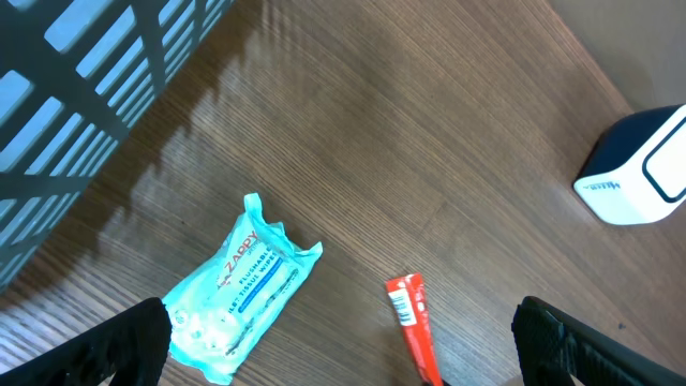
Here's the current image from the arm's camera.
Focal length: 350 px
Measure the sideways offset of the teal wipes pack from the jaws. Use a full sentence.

The lateral move that lines the hand up with the teal wipes pack is 83 mm to the left.

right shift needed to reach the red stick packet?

yes

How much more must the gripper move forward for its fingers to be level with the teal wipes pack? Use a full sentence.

Looking down the gripper's axis, the fingertips are behind the teal wipes pack by 114 mm.

